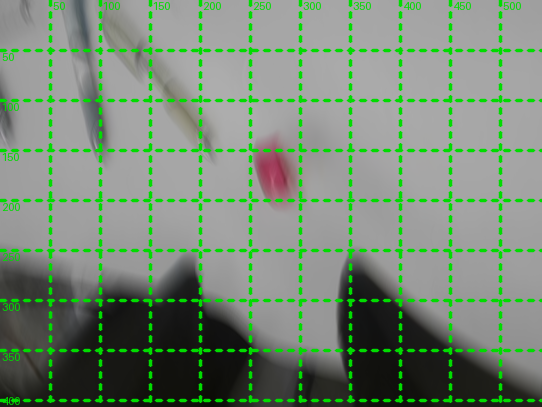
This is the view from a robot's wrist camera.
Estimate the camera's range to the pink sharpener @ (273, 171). 28.6 centimetres
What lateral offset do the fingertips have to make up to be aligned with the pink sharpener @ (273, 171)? 0.6 centimetres to the right
